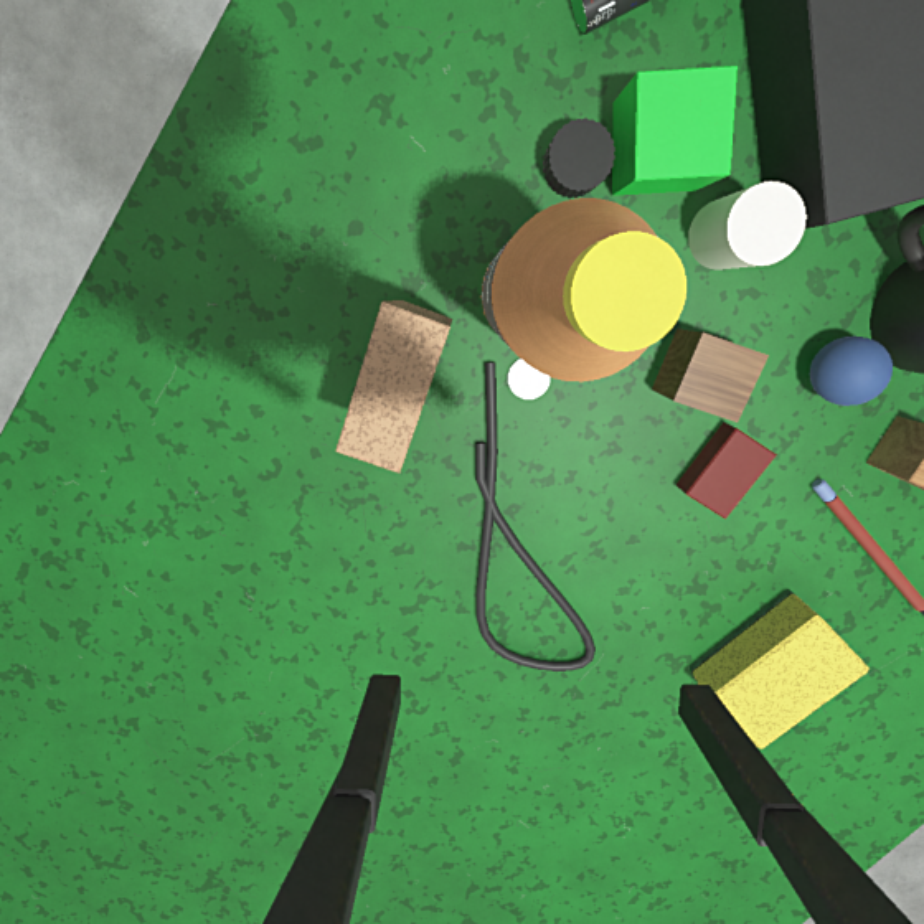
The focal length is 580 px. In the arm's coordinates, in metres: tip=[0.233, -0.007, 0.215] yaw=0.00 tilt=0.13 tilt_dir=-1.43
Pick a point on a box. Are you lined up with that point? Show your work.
Box: at (393, 383)
Spot straight below the gripper: (490, 446)
Offset right in the image ≈ -0.051 m
Offset up in the image ≈ 0.050 m
Image right, in the arm's axes = (cos(yaw), sin(yaw)) = (cos(0.00), sin(0.00)) = (1.000, 0.000)
Image up, in the arm's axes = (-sin(yaw), cos(yaw)) = (0.000, 1.000)
Move = offset right × image right + offset up × image up = -0.051 × (1.000, 0.000) + 0.050 × (0.000, 1.000) = (-0.051, 0.050) m
New position = tip + move = (0.233, -0.007) + (-0.051, 0.050) = (0.182, 0.043) m
Length of the move = √((-0.051)² + 0.050²) = 0.071 m
Lined up (within 0.02 m)? 0.071 ≥ 0.02, so no
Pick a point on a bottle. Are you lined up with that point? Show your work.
Bottle: at (598, 292)
Spot straight below the gripper: (490, 446)
Offset right in the image ≈ 0.015 m
Offset up in the image ≈ 0.092 m
Image right, in the arm's axes = (cos(yaw), sin(yaw)) = (cos(0.00), sin(0.00)) = (1.000, 0.000)
Image up, in the arm's axes = (-sin(yaw), cos(yaw)) = (0.000, 1.000)
Move = offset right × image right + offset up × image up = 0.015 × (1.000, 0.000) + 0.092 × (0.000, 1.000) = (0.015, 0.092) m
New position = tip + move = (0.233, -0.007) + (0.015, 0.092) = (0.248, 0.085) m
Length of the move = √(0.015² + 0.092²) = 0.093 m
Lined up (within 0.02 m)? 0.093 ≥ 0.02, so no
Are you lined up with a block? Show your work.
Block: at (708, 373)
Spot straight below the gripper: (490, 446)
Offset right in the image ≈ 0.116 m
Offset up in the image ≈ 0.052 m
Image right, in the arm's axes = (cos(yaw), sin(yaw)) = (cos(0.00), sin(0.00)) = (1.000, 0.000)
Image up, in the arm's axes = (-sin(yaw), cos(yaw)) = (0.000, 1.000)
Move = offset right × image right + offset up × image up = 0.116 × (1.000, 0.000) + 0.052 × (0.000, 1.000) = (0.116, 0.052) m
New position = tip + move = (0.233, -0.007) + (0.116, 0.052) = (0.349, 0.045) m
Length of the move = √(0.116² + 0.052²) = 0.127 m
Lined up (within 0.02 m)? 0.127 ≥ 0.02, so no
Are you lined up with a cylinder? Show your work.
Cylinder: at (748, 228)
Spot straight below the gripper: (490, 446)
Offset right in the image ≈ 0.120 m
Offset up in the image ≈ 0.125 m
Image right, in the arm's axes = (cos(yaw), sin(yaw)) = (cos(0.00), sin(0.00)) = (1.000, 0.000)
Image up, in the arm's axes = (-sin(yaw), cos(yaw)) = (0.000, 1.000)
Move = offset right × image right + offset up × image up = 0.120 × (1.000, 0.000) + 0.125 × (0.000, 1.000) = (0.120, 0.125) m
New position = tip + move = (0.233, -0.007) + (0.120, 0.125) = (0.353, 0.118) m
Length of the move = √(0.120² + 0.125²) = 0.173 m
Lined up (within 0.02 m)? 0.173 ≥ 0.02, so no
